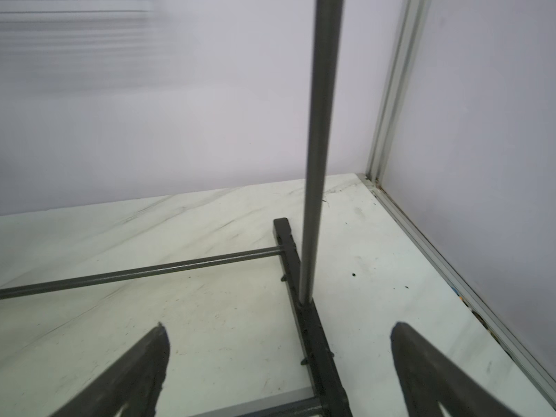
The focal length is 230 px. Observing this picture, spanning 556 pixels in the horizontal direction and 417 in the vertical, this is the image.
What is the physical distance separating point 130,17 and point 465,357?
0.624 metres

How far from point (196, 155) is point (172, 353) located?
0.347 metres

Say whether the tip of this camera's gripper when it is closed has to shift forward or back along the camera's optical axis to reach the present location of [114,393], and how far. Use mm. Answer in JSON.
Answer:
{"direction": "back", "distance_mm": 29}

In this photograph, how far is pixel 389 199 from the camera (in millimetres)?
540

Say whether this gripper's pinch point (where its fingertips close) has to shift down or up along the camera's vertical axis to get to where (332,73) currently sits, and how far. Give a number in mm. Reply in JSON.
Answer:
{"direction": "up", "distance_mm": 125}

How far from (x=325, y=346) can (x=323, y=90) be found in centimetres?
23.8

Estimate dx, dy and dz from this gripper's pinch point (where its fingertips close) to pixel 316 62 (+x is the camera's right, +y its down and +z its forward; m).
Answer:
(0.023, -0.131, 0.043)

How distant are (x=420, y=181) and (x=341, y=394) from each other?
0.387 meters

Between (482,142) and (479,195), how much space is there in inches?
2.83

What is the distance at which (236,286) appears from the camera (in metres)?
0.339

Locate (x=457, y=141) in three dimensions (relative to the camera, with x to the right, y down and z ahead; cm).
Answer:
(28.3, -9.8, 36.7)

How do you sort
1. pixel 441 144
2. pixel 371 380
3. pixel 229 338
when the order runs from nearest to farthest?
pixel 371 380 → pixel 229 338 → pixel 441 144

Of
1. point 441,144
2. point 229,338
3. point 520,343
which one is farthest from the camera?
point 441,144

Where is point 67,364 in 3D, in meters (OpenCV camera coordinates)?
(-0.236, 0.163, 0.265)

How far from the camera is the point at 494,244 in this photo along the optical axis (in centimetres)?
33.4

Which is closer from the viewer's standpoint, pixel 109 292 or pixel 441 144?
pixel 109 292

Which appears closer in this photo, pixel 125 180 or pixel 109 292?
pixel 109 292

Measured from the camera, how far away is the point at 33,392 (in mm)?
246

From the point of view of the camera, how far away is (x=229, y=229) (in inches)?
16.79

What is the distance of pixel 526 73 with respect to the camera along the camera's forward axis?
270 mm

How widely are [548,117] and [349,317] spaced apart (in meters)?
0.309

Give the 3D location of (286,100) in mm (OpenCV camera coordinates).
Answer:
(18, -204, 468)

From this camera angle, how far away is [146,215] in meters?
0.456

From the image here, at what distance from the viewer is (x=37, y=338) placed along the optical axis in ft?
0.938

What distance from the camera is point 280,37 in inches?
15.97

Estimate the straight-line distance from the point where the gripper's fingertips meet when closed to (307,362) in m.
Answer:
0.202
